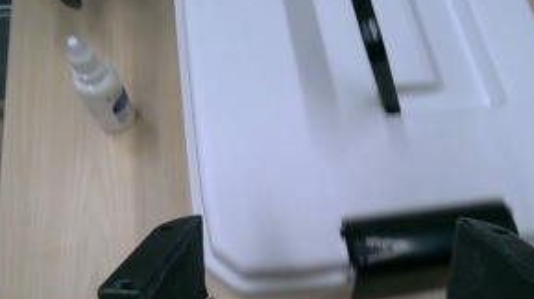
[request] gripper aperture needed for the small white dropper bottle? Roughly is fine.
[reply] 26 millimeters.
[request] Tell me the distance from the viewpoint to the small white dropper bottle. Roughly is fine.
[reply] 270 millimeters.
